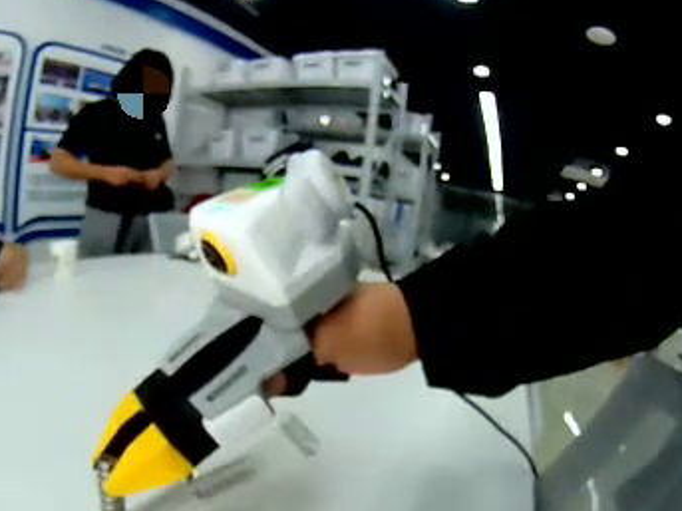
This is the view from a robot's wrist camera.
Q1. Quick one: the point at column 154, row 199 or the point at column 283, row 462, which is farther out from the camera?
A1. the point at column 154, row 199

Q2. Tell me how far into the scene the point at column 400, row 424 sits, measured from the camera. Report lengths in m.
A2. 0.41 m

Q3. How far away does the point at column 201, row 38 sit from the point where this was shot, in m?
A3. 2.88 m

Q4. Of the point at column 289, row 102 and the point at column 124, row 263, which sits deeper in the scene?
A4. the point at column 289, row 102

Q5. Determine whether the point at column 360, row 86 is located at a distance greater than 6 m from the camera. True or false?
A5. false

